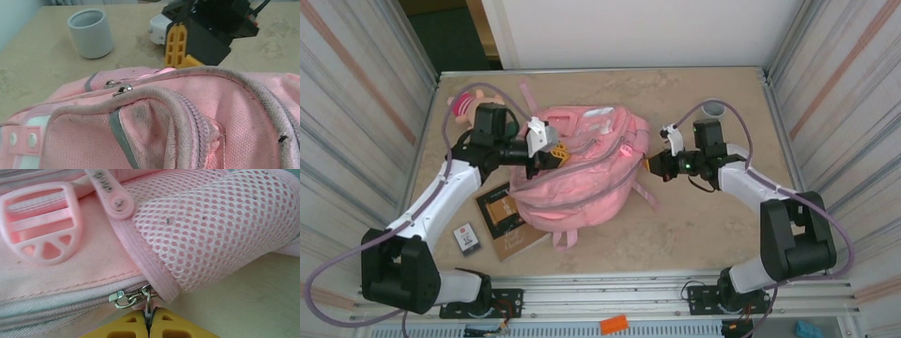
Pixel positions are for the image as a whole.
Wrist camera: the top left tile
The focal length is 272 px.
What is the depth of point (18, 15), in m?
0.711
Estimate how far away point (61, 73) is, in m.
0.537
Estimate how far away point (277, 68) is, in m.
0.485
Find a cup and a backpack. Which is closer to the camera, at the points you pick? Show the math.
Cup: pixel (90, 31), depth ≈ 50.5 cm
Backpack: pixel (242, 164), depth ≈ 12.2 cm
Comparison: 12.2 < 50.5
Closer: backpack
